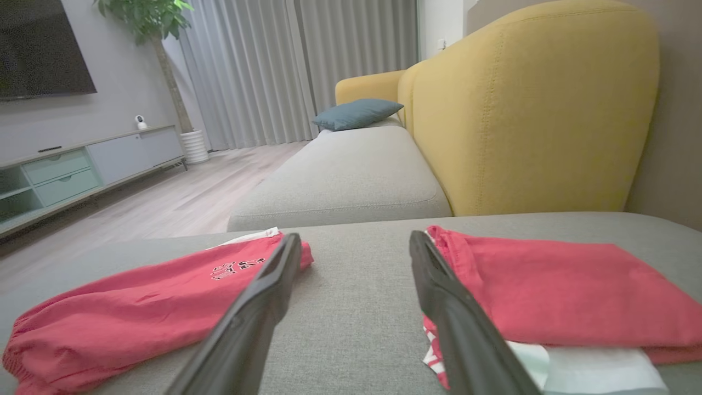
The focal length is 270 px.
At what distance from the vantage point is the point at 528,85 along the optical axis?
1.406ft

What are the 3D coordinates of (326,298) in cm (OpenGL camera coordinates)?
(-2.6, -8.1, -27.9)

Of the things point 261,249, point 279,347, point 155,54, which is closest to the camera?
point 279,347

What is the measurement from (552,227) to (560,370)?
0.844ft

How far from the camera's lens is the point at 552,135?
452 millimetres

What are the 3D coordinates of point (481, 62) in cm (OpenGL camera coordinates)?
(22.9, 27.5, -46.8)

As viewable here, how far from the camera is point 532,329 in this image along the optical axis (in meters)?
0.187

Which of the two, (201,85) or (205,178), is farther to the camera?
(201,85)

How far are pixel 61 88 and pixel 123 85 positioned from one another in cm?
65.8

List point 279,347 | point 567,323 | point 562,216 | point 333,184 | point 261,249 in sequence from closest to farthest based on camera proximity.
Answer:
point 567,323, point 279,347, point 261,249, point 562,216, point 333,184

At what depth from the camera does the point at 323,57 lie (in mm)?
3348

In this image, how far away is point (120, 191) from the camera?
249.2cm

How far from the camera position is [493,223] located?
0.402 meters

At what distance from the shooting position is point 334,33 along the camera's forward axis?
10.584 feet

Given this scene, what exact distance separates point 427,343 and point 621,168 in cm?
52.4

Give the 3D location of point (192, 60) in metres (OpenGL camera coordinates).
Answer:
(-2.085, 2.078, -3.465)

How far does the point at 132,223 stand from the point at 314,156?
1453 mm

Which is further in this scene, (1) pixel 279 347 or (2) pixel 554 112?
(2) pixel 554 112

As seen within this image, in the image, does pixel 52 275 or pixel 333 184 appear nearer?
pixel 52 275

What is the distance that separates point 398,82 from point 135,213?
237.5cm

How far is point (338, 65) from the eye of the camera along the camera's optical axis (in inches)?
132.75

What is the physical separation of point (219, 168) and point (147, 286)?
9.390 ft

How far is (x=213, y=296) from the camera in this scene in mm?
255
